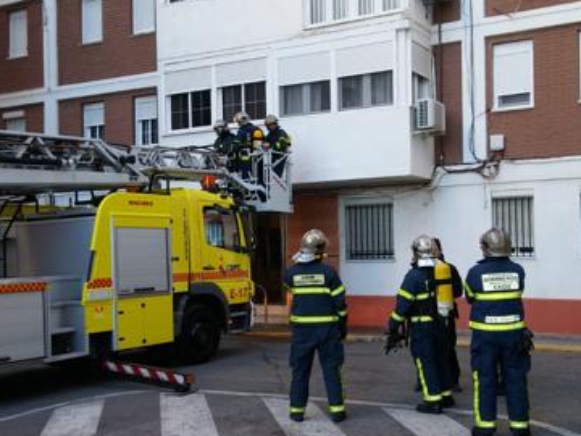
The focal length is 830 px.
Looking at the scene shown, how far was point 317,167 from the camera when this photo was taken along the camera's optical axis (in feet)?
57.4

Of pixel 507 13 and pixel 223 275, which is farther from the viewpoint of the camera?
pixel 507 13

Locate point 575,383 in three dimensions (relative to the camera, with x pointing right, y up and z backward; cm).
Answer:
(366, -212, -1060)

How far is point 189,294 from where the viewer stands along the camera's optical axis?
1263 centimetres

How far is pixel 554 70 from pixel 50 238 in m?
10.2

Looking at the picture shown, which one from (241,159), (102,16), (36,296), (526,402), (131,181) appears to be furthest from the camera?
(102,16)

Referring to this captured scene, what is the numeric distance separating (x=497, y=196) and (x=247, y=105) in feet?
19.4

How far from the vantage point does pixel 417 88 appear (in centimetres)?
1715

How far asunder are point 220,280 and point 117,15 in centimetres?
1165

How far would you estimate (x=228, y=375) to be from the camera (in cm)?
1173

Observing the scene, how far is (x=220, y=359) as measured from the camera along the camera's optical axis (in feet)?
44.3

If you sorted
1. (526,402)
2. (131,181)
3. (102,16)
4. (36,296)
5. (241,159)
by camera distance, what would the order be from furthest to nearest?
(102,16) → (241,159) → (131,181) → (36,296) → (526,402)

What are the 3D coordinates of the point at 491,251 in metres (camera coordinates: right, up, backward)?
(1.78, -0.29, -7.36)

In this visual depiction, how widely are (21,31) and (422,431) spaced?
67.2 feet

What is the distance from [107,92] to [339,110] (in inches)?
314

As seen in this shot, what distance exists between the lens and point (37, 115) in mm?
23981

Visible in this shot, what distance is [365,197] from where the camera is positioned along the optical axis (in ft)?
59.9

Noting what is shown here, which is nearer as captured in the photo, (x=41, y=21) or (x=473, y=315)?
(x=473, y=315)

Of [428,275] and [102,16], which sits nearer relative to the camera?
[428,275]

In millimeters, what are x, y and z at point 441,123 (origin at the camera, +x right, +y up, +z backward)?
(3106, 1942, -17101)

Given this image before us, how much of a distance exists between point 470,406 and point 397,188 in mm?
9145

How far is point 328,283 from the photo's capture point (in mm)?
8207

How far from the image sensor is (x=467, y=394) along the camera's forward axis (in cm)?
983
